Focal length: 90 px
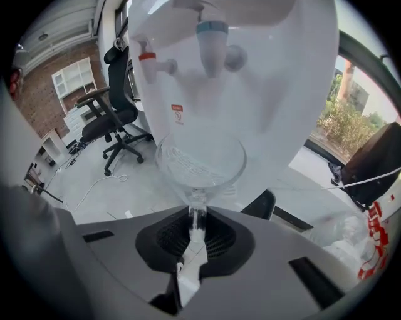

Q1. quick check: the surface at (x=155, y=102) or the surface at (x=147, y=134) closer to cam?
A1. the surface at (x=155, y=102)

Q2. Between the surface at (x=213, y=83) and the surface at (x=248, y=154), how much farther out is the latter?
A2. roughly 2.3 centimetres

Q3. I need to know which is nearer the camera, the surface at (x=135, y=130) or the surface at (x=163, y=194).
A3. the surface at (x=163, y=194)

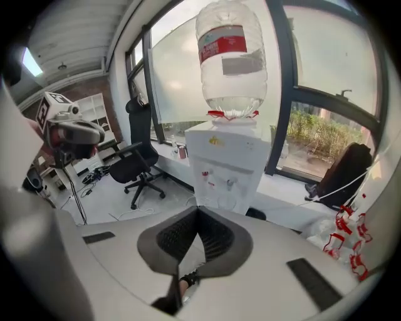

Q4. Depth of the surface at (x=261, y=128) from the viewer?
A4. roughly 28.4 centimetres

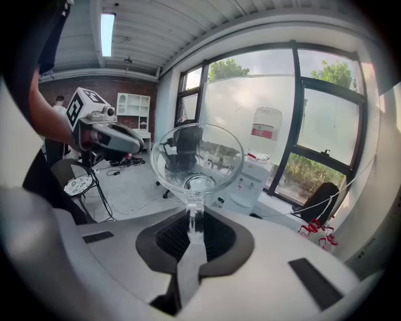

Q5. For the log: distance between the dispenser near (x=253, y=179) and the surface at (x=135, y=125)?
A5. roughly 347.6 centimetres

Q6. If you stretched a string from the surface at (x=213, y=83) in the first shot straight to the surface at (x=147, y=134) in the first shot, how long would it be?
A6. roughly 125.5 centimetres

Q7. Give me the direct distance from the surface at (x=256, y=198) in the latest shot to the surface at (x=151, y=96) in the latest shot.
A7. roughly 386.2 centimetres

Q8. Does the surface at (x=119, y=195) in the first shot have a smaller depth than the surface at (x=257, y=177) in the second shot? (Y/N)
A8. N

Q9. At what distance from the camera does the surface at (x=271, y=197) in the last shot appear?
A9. roughly 103.9 centimetres

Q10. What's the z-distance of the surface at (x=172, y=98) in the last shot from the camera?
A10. roughly 232.9 centimetres

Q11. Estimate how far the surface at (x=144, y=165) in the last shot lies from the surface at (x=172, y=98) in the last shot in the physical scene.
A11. roughly 194.7 centimetres

